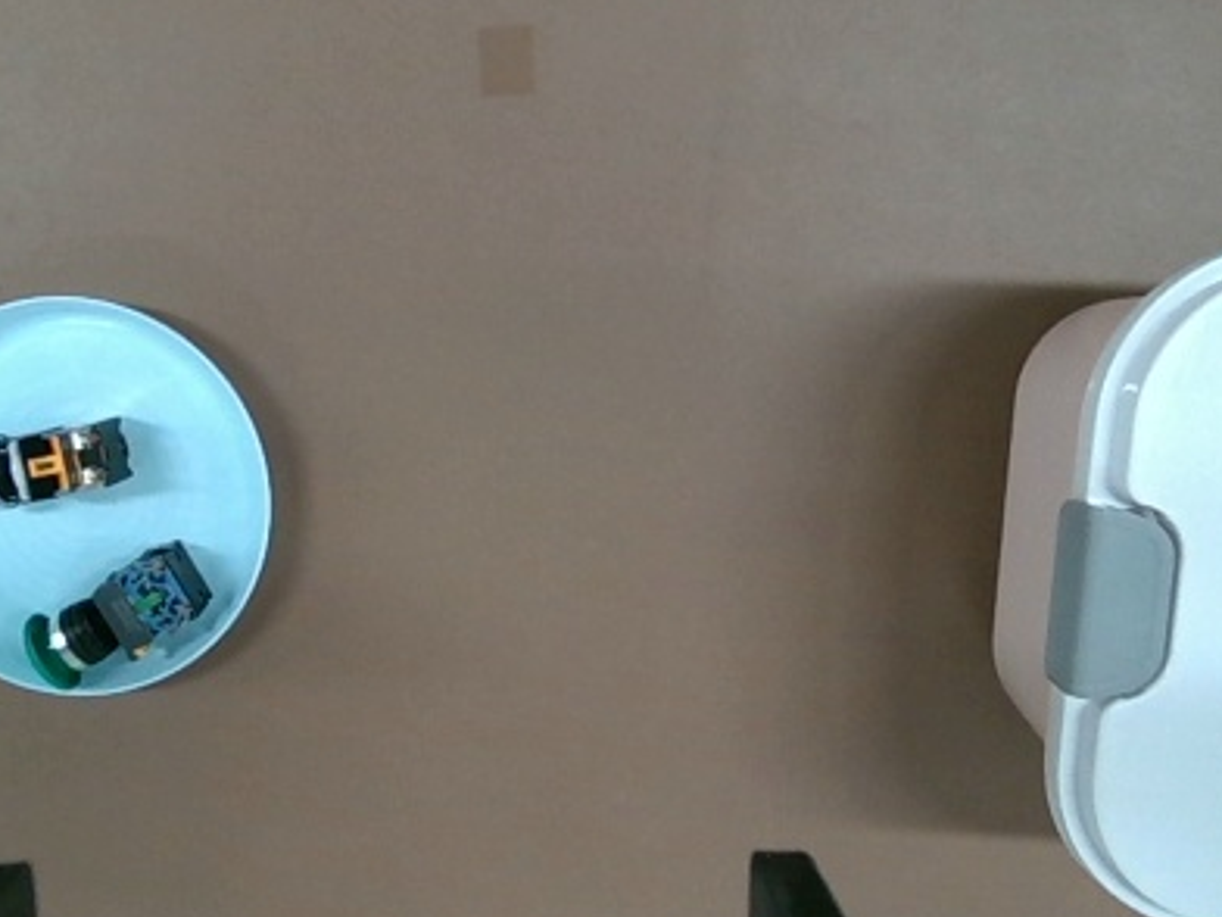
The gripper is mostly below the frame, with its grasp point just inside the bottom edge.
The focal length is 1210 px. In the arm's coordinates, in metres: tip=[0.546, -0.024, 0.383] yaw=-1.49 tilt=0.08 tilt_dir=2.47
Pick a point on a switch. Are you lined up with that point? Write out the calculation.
Switch: pixel (120, 609)
Spot straight below the gripper: (504, 429)
Offset right in the picture ≈ -0.173 m
Offset up in the picture ≈ -0.075 m
Picture right, in the arm's axes = (cos(yaw), sin(yaw)) = (cos(-1.49), sin(-1.49)) = (0.081, -0.997)
Picture up, in the arm's axes = (-sin(yaw), cos(yaw)) = (0.997, 0.081)
Move = offset right * picture right + offset up * picture up = -0.173 * (0.081, -0.997) + (-0.075) * (0.997, 0.081) = (-0.089, 0.166) m
New position = tip + move = (0.546, -0.024) + (-0.089, 0.166) = (0.457, 0.142) m
Distance to move = sqrt((-0.089)^2 + 0.166^2) = 0.188 m
Lined up (within 0.02 m)? 0.188 >= 0.02, so no
